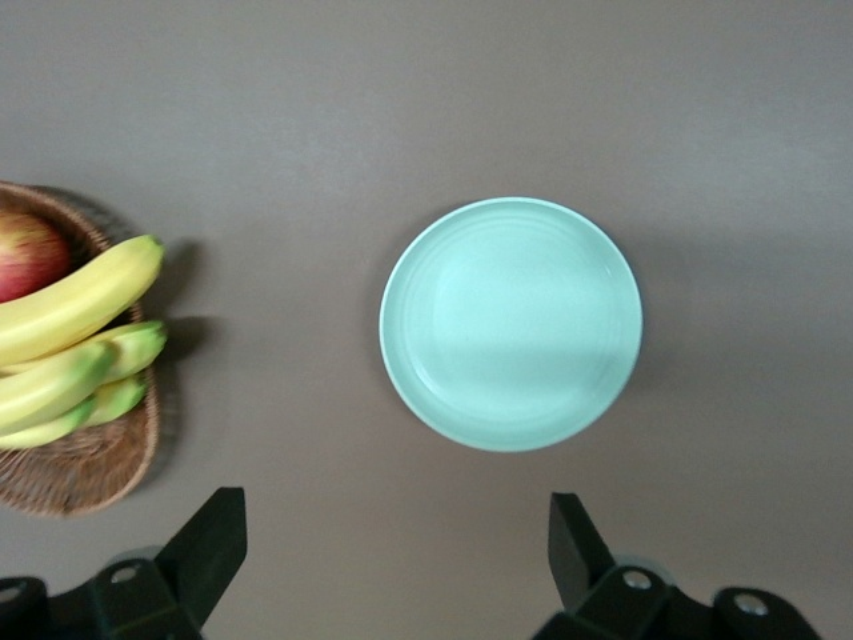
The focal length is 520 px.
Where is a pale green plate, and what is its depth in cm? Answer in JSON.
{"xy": [511, 324], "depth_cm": 41.6}
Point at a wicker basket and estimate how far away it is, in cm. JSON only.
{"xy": [80, 467], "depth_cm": 45.6}
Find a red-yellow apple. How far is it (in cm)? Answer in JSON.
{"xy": [27, 254], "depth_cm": 35.9}
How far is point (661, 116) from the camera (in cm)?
37.7
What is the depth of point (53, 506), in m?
0.445
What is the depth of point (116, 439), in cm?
44.9
